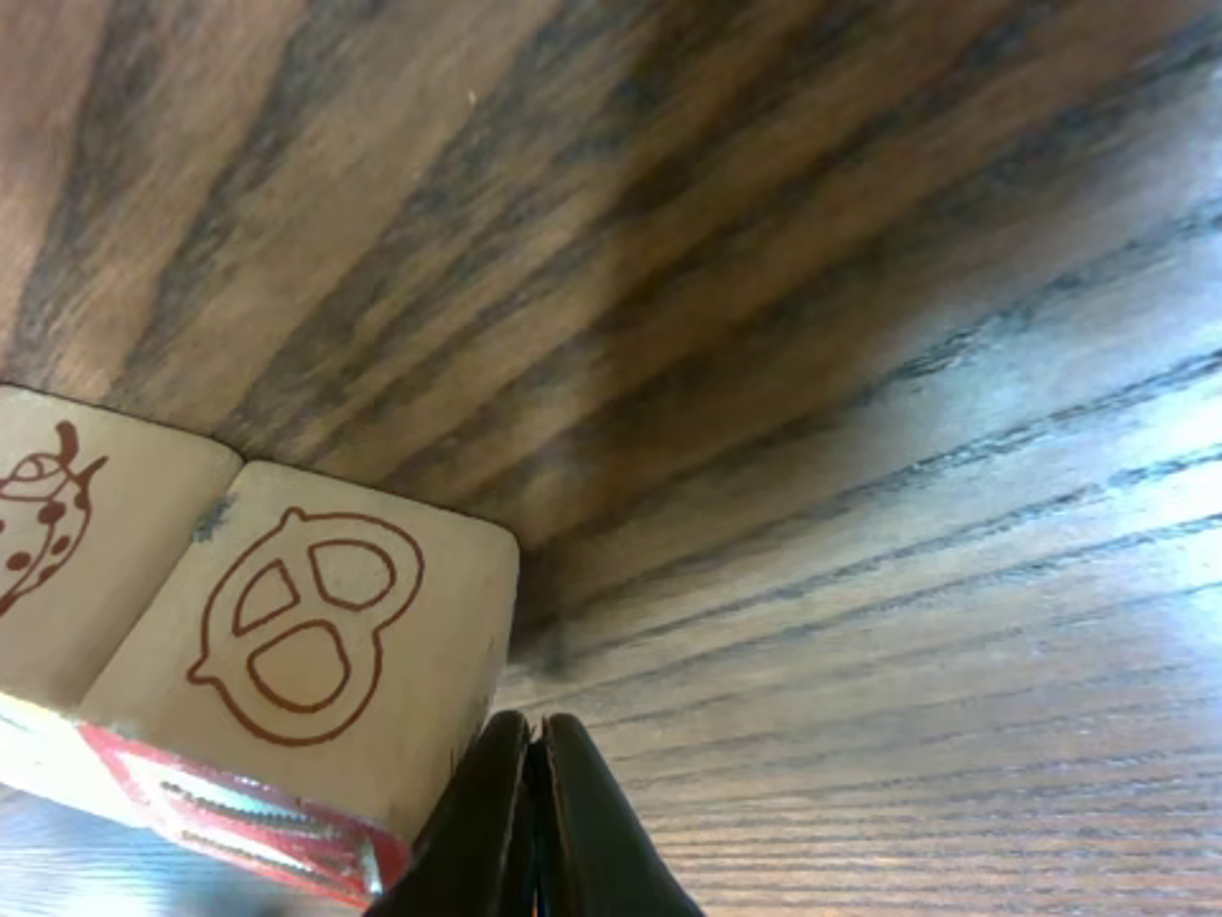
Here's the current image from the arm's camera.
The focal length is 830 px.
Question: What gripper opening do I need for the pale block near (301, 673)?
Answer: 1.2 in

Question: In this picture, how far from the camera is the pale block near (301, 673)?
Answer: 2.7 in

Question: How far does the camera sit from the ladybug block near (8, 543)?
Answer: 2.9 in

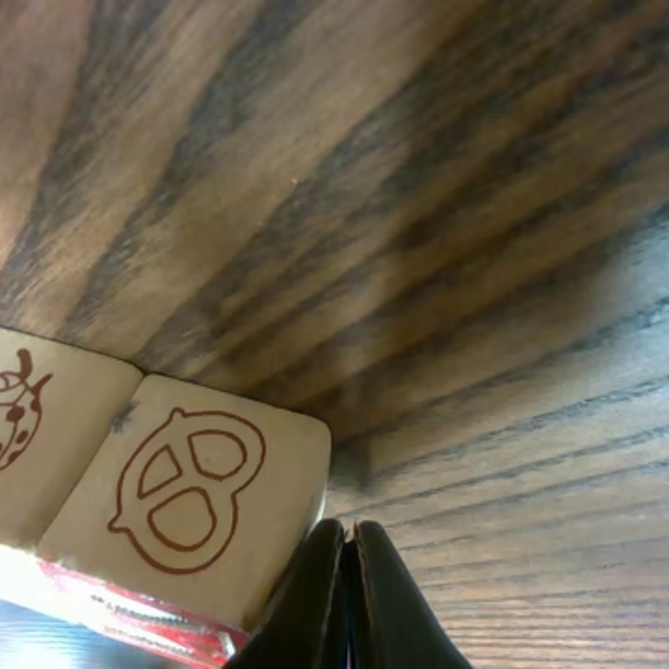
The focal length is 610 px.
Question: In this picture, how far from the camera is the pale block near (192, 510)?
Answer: 3.1 in

